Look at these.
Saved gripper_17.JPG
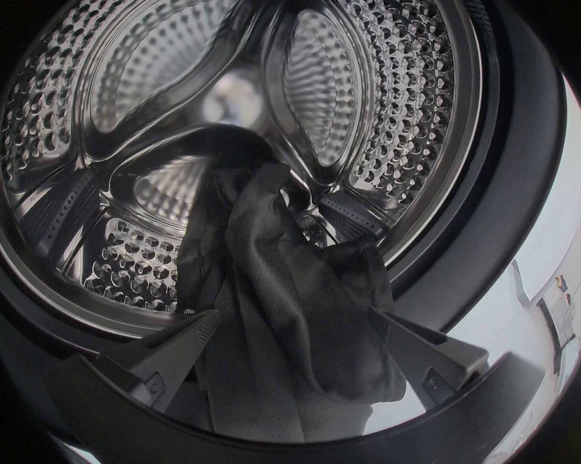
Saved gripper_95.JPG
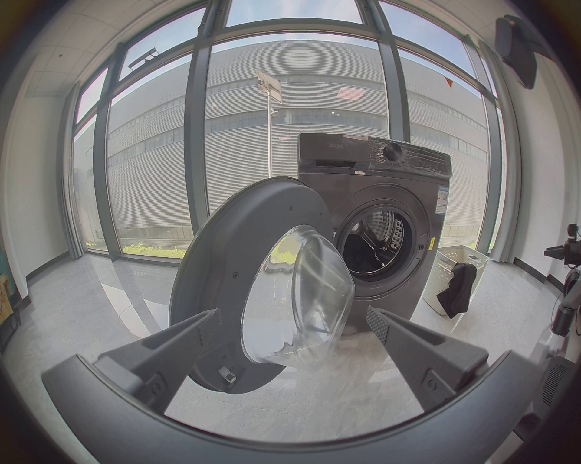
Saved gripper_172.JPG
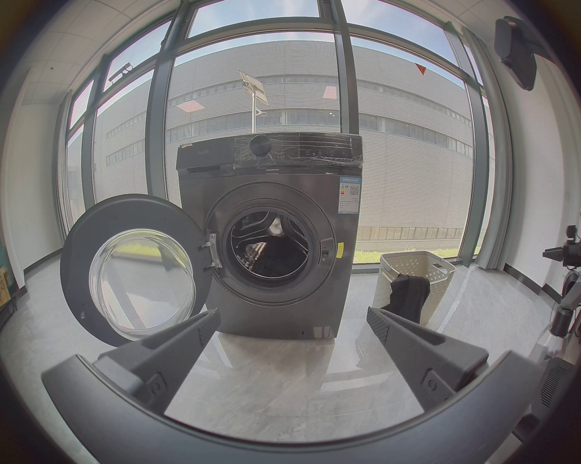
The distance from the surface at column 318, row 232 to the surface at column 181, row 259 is 0.415 meters.
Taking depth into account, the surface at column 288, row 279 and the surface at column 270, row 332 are 0.279 meters apart.
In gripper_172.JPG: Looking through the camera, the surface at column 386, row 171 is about 0.964 meters away.
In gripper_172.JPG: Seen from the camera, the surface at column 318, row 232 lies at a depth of 0.493 meters.
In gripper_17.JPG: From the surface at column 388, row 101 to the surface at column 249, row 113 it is 0.240 meters.
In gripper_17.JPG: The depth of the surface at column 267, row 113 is 0.191 meters.
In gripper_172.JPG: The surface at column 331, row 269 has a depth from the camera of 0.522 meters.
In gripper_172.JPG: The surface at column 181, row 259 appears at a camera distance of 0.379 meters.
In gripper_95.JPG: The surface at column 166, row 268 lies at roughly 1.274 meters from the camera.
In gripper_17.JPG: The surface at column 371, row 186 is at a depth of 0.276 meters.
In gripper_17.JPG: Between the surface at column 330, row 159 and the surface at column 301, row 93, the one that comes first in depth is the surface at column 301, row 93.
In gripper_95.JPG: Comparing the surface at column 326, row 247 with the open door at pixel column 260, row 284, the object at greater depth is the surface at column 326, row 247.
